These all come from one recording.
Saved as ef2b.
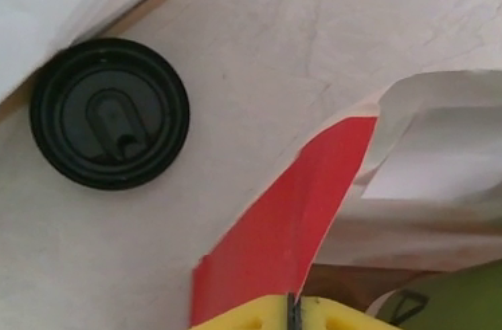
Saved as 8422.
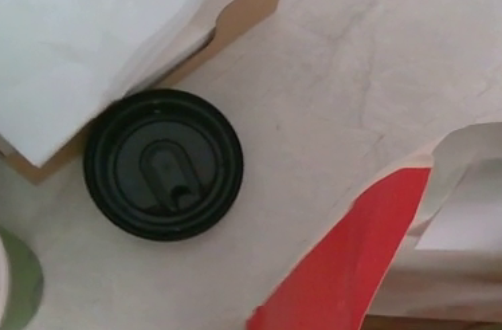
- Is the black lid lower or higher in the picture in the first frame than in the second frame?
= higher
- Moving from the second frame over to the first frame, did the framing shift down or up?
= down
